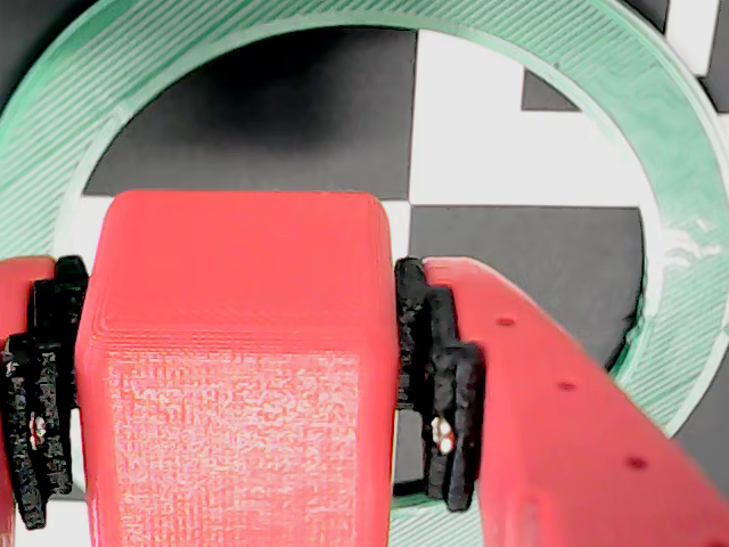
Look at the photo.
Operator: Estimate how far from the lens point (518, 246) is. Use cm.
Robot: 6.7
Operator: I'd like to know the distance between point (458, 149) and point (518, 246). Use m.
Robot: 0.011
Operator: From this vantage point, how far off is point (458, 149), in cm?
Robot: 6.4
